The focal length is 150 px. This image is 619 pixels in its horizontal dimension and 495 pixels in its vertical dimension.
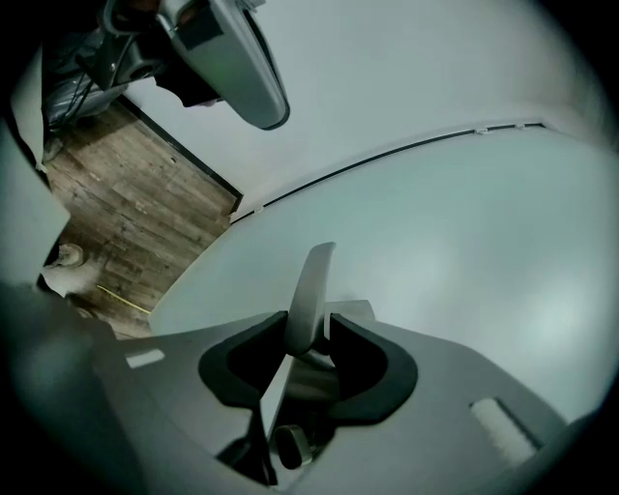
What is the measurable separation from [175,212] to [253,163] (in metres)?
0.567

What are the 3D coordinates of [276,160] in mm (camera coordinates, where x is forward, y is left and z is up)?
(784, 199, 496)

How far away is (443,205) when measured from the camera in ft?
1.156

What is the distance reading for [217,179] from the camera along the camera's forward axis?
902mm

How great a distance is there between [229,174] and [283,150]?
1.451ft

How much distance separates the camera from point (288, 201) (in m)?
0.750

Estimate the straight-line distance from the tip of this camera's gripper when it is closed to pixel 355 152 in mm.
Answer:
792

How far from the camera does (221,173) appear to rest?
87.6cm

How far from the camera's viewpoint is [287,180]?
85.5 cm

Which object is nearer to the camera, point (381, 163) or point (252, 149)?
point (381, 163)

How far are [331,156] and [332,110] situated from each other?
230mm

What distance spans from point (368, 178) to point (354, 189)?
0.083 m

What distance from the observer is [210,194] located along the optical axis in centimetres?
88.8

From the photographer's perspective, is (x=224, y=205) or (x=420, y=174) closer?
(x=420, y=174)

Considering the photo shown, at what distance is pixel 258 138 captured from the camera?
67.5 centimetres

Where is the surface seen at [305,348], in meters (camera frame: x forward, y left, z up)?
(0.077, 0.003, -0.063)

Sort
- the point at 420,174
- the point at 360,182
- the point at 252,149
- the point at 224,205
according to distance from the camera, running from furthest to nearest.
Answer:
the point at 224,205
the point at 252,149
the point at 360,182
the point at 420,174

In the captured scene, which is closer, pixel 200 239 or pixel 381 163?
pixel 381 163

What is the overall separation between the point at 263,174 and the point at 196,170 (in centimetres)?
49.3

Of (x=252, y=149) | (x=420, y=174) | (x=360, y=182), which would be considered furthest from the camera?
(x=252, y=149)

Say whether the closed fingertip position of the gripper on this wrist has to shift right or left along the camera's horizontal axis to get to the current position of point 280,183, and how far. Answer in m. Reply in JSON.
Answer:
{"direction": "left", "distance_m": 0.184}

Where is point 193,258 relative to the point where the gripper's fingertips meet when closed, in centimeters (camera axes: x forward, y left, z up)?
(65.8, 71.1, -3.4)

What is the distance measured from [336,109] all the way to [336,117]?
0.037m

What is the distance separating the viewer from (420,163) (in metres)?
0.455

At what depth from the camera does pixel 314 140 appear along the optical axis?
2.182ft

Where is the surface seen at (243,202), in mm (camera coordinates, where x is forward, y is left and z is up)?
(1014, 497, 315)
